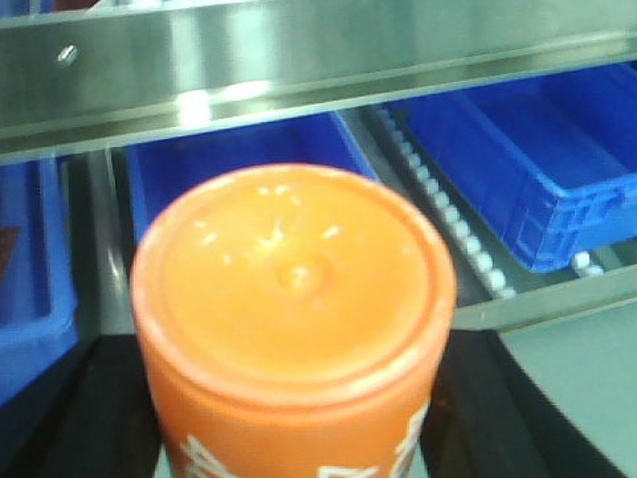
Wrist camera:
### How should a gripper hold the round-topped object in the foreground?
Grip it evenly on opposite sides and keep it upright, without squeezing too hard.

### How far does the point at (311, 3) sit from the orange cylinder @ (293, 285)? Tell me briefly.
About 15.4in.

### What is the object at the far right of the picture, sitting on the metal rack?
A blue plastic crate

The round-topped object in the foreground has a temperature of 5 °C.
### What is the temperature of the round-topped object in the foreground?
Its temperature is 5 °C.

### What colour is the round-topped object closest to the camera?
Orange

